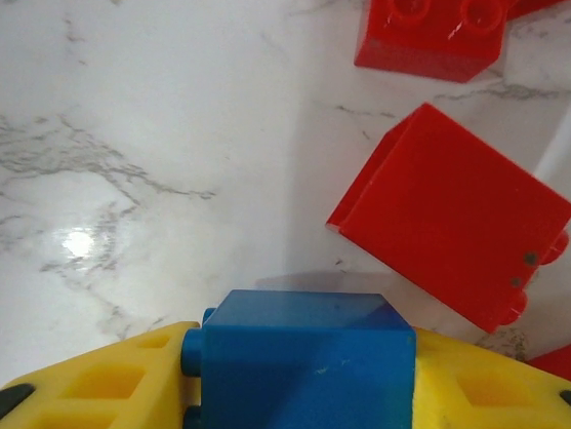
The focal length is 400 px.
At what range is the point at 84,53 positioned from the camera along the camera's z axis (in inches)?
4.37

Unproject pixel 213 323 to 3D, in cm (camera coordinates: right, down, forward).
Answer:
(-1.4, 2.1, 7.8)

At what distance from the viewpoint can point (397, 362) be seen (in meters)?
0.078

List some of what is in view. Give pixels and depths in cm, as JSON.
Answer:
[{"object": "blue lego", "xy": [309, 386], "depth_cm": 7.8}]

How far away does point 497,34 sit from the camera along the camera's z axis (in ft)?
0.294

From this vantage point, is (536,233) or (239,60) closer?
(536,233)

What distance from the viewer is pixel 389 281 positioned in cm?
11.1

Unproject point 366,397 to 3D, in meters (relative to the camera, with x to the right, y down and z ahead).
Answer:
(0.016, 0.036, 0.078)

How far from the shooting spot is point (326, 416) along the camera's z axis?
7.8 centimetres

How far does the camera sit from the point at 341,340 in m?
0.078

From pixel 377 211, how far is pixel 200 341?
0.044 meters

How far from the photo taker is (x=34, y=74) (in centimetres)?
11.1

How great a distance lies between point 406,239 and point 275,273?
43mm

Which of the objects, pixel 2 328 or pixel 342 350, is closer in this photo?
pixel 342 350

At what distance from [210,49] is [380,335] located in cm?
8.6

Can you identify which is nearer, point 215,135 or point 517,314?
point 517,314

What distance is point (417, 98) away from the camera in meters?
0.111

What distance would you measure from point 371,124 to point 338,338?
0.198ft
